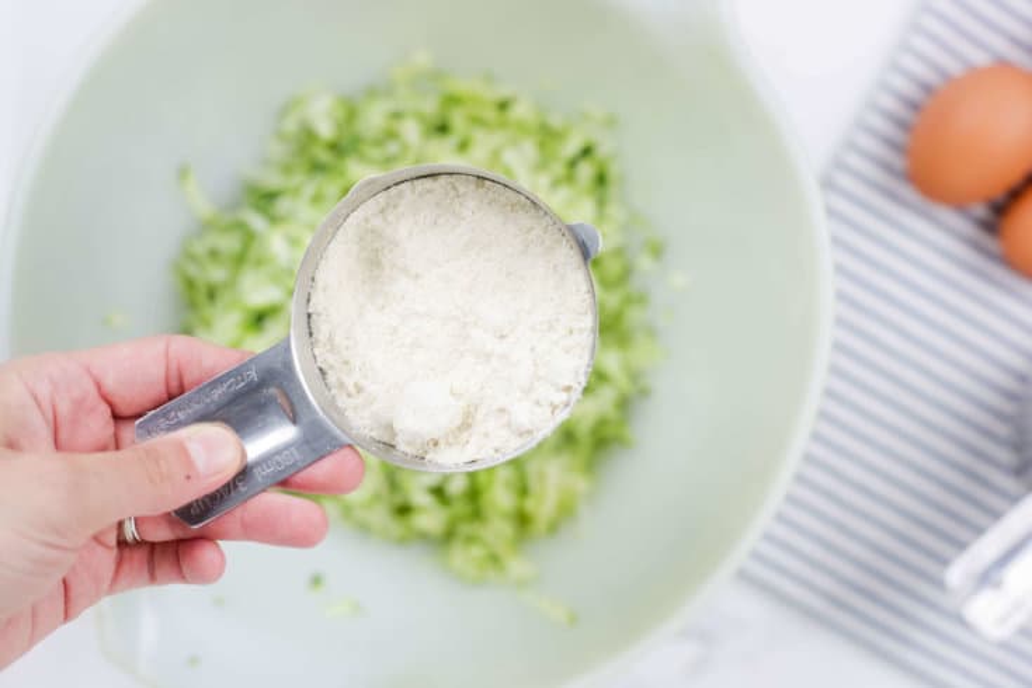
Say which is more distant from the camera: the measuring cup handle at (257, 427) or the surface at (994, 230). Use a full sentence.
Of the pair the measuring cup handle at (257, 427) and the surface at (994, 230), the one farther out is the surface at (994, 230).
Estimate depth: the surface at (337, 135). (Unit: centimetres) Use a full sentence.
The camera is separated from the surface at (337, 135) by 50.9 cm.
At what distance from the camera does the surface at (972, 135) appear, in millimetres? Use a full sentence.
The distance from the camera to the surface at (972, 135) is 490 mm.
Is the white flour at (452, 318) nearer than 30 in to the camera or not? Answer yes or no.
yes
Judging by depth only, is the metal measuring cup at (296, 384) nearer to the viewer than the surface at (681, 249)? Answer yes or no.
yes
